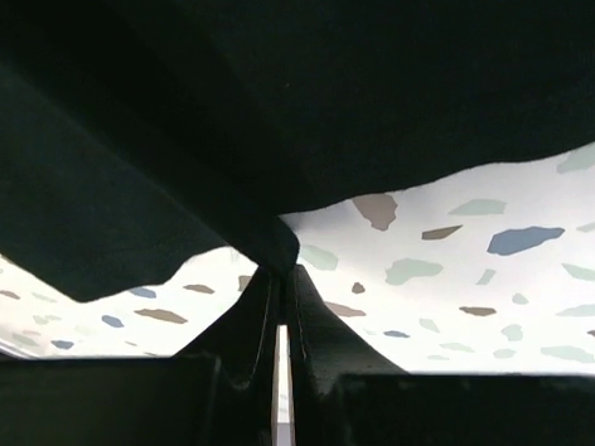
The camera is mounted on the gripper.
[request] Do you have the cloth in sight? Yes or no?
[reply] yes
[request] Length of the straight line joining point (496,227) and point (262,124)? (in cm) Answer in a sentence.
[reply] The distance is about 7.4 centimeters.
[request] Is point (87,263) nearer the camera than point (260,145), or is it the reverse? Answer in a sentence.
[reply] Point (260,145) is the nearer one.
